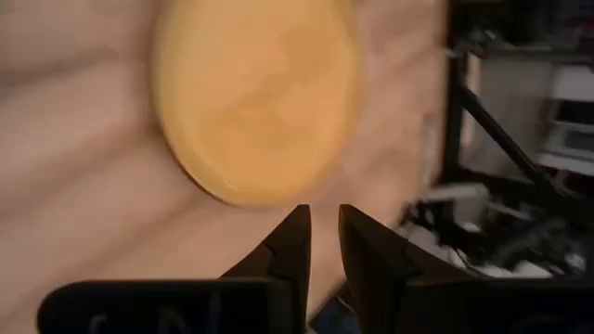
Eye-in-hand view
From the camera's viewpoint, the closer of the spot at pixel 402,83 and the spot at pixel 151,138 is the spot at pixel 151,138.
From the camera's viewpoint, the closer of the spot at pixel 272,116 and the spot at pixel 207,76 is the spot at pixel 207,76.
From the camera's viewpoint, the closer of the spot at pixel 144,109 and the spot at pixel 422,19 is the spot at pixel 144,109.
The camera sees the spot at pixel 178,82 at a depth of 247 mm.
